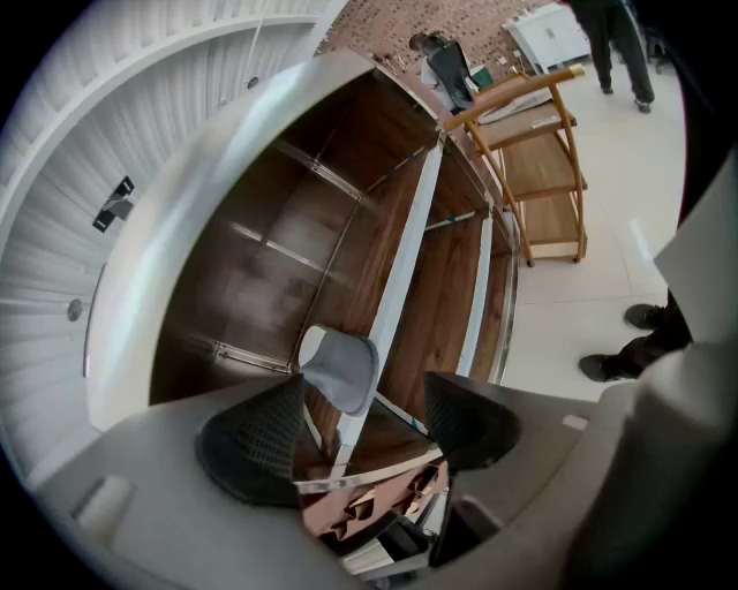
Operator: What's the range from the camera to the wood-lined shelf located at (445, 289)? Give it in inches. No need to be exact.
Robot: about 21in
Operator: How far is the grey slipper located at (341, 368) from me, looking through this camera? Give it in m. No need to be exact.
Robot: about 0.21m
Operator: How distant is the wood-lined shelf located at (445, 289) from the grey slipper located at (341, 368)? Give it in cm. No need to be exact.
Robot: about 43cm
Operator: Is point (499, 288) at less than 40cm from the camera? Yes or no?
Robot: no
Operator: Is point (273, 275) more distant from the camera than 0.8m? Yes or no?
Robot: no
